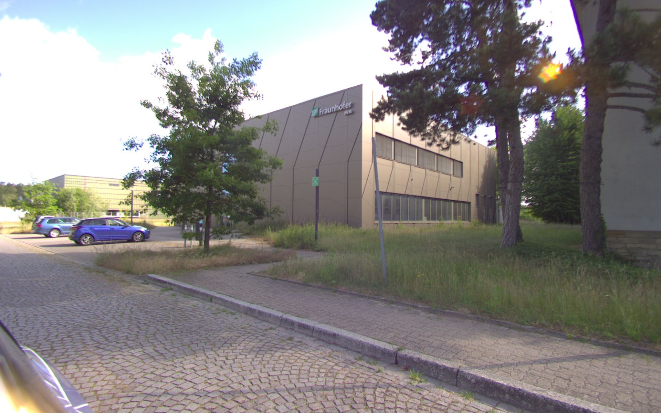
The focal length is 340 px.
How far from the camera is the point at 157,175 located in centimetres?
1059

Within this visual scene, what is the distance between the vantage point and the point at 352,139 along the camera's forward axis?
23279mm

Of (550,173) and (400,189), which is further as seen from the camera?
(550,173)

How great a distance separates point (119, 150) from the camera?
10208 mm

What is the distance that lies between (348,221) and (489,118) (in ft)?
50.8

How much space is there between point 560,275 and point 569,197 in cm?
4376

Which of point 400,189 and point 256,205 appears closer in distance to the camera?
point 256,205

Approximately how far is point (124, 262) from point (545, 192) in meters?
46.9

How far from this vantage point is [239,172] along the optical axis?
36.9 ft

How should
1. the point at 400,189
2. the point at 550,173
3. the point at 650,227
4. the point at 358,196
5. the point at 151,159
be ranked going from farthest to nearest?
the point at 550,173 > the point at 400,189 > the point at 358,196 > the point at 650,227 > the point at 151,159

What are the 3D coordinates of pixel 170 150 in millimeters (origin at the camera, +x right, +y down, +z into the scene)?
(-4952, -1711, 10980)

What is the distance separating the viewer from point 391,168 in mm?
25117

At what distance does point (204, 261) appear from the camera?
31.7 ft

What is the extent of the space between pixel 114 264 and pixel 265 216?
4954 mm

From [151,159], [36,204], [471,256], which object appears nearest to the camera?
[471,256]

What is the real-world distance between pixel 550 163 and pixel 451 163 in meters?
17.4

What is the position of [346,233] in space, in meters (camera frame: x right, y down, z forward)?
(1.20, 1.55, 19.43)

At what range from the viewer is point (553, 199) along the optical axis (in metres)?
41.8

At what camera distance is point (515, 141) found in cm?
1186

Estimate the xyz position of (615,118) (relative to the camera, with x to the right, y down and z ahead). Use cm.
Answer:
(1189, -346, 1407)

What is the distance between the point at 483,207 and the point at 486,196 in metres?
1.68

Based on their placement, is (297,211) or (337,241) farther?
(297,211)

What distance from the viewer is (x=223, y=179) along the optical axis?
31.3 ft
